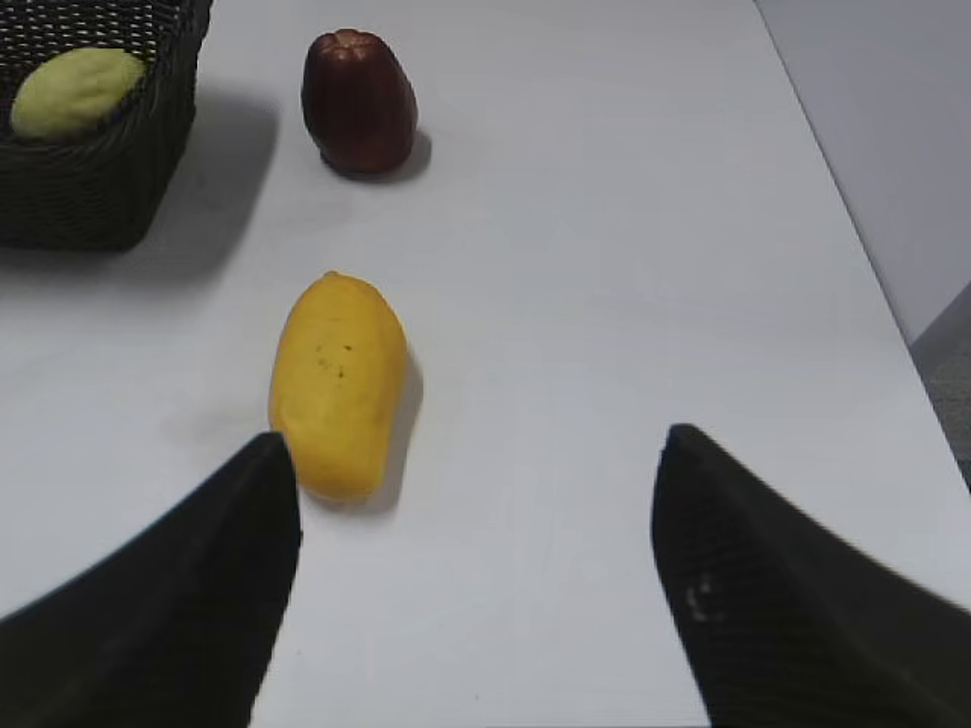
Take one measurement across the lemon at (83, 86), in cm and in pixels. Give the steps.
Real size ≈ 8.5 cm
Edges: (14, 128), (133, 56)
Apparent size = sqrt((133 - 14)^2 + (128 - 56)^2) = 139 px
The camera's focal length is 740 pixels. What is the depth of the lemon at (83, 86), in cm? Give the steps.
Distance = focal length * real size / apparent size = 740 * 8.5 / 139 = 45.3 cm
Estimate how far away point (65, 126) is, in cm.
45.2
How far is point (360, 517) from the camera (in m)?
0.35
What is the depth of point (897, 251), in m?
0.44
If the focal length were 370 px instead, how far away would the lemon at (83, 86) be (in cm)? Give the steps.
Distance = focal length * real size / apparent size = 370 * 8.5 / 139 = 22.6 cm
